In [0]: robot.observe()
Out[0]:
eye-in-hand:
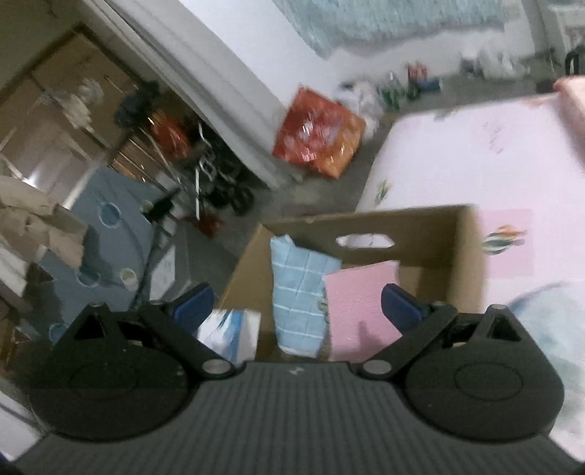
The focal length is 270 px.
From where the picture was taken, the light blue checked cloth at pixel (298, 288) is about 0.37 metres away.
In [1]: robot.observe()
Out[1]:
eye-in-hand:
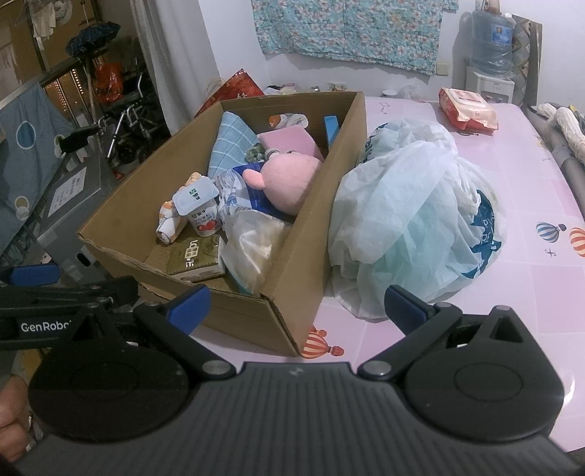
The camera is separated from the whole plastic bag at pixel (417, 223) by 0.22 metres.
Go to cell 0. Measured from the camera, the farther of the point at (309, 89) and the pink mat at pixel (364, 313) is the point at (309, 89).
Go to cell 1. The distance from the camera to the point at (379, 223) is 0.22 metres.
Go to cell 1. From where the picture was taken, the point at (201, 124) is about 0.47 metres away.
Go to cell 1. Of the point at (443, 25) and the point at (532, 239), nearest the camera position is the point at (532, 239).
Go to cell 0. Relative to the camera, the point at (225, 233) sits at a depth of 1.78 metres.
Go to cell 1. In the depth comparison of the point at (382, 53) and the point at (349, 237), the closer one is the point at (349, 237).
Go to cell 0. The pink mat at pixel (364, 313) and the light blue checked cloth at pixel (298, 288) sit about 0.11 metres from each other.
